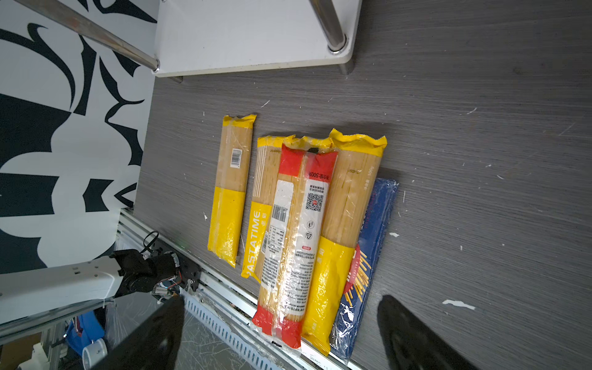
How far is point (346,33) from where the picture was taken?
=> 30.0 centimeters, roughly.
distance camera point (175,244)
=> Its depth is about 57.4 centimeters.
I'd like the distance from the camera to point (432,79).
=> Approximately 30.7 centimeters.
How far is point (485,263) from me, looking through this camera?
=> Roughly 27.3 centimeters.
I'm wondering how far point (346,33) is from point (196,273).
=> About 55.5 centimeters, straight-line.
How far does the camera sit from point (93,352)?
=> Close to 66.4 centimeters.
What's the camera's distance to point (196,273)?
=> 51.3 centimeters, roughly.
Please tell me the depth of point (50,195) as seen from the camera.
=> About 54.2 centimeters.
